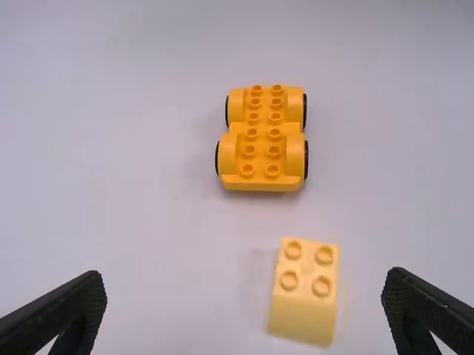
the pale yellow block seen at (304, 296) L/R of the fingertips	right
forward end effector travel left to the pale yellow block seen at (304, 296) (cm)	3
